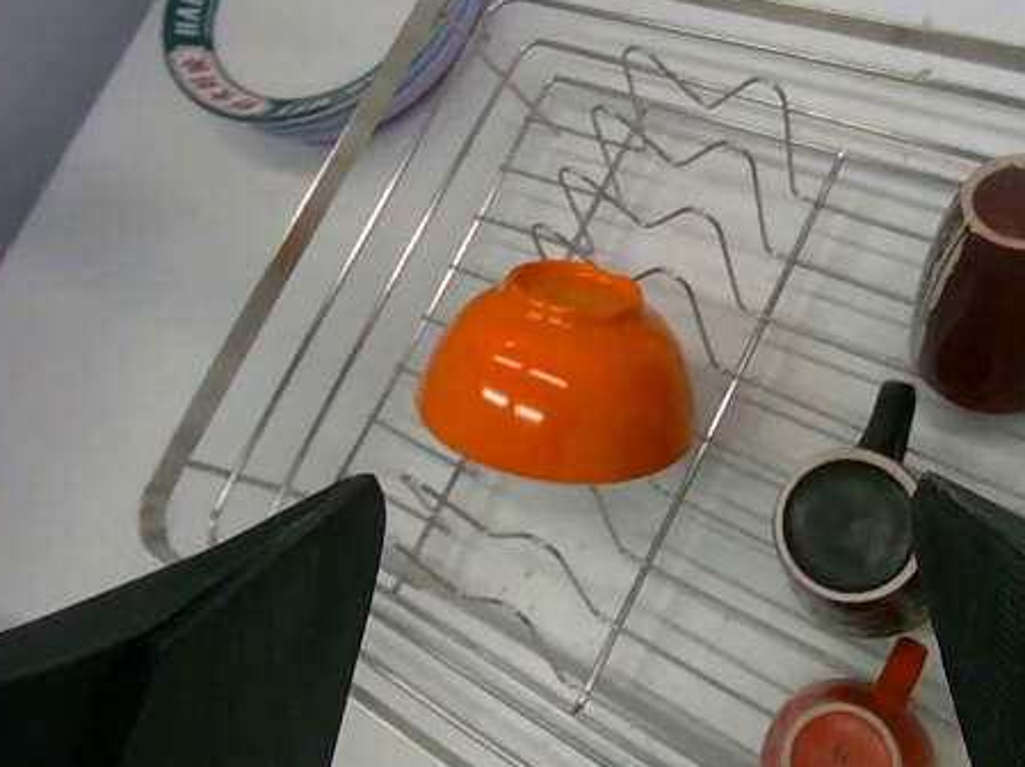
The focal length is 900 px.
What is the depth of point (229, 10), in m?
0.56
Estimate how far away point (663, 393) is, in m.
0.35
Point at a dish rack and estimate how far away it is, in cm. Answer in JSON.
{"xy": [759, 158], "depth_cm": 45.1}
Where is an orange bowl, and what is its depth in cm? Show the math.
Position in the image: (555, 382)
Endpoints: (425, 372), (688, 372)
Span in pixels = 688 - 425 = 263 px
True span: about 10.4 cm
Distance from the camera = focal length * true span / span in pixels = 900 * 10.4 / 263 = 35.6 cm
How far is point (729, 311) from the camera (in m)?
0.43
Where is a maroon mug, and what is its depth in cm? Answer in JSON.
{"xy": [1007, 284], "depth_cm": 29.1}
